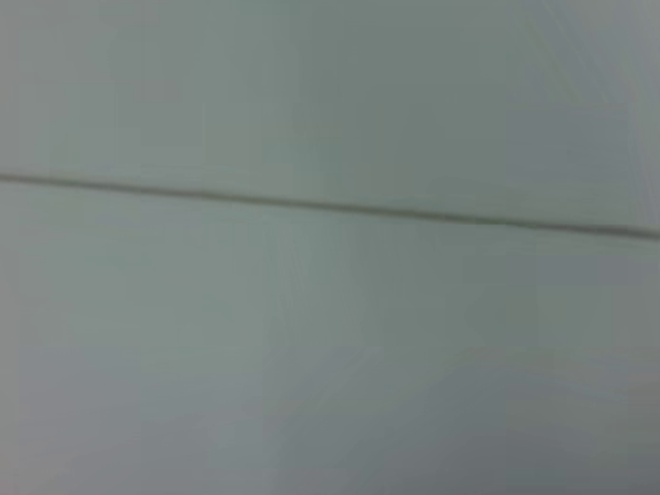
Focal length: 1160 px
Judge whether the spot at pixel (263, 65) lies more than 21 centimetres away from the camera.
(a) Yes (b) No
a

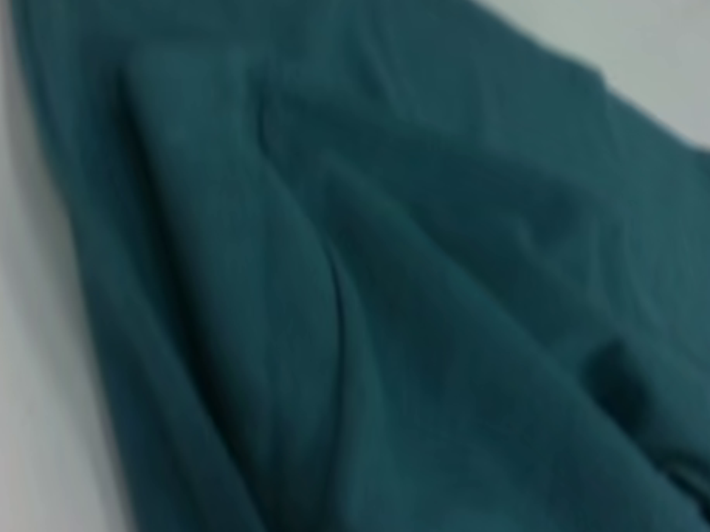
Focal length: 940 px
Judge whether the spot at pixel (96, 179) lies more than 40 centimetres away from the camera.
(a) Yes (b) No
b

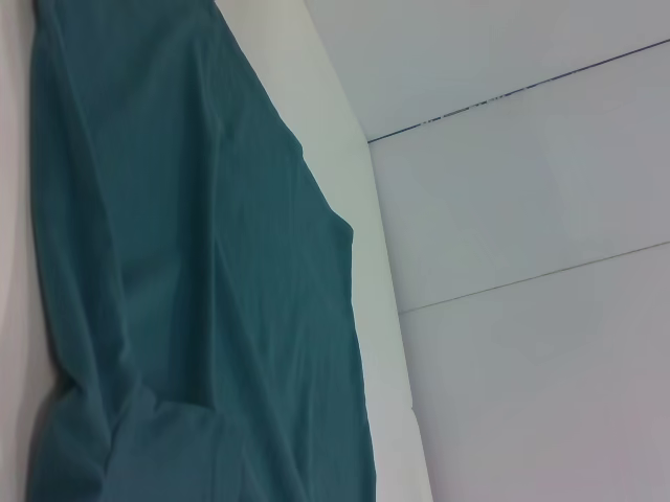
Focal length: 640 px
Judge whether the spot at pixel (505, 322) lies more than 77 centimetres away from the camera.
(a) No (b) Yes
b

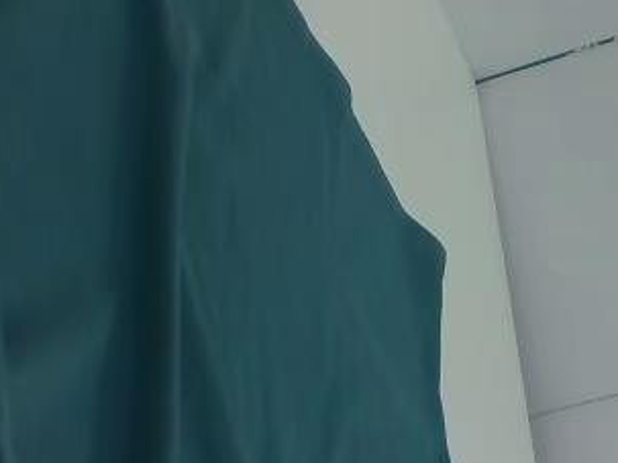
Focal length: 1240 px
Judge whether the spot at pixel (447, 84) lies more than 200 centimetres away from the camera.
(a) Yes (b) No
b

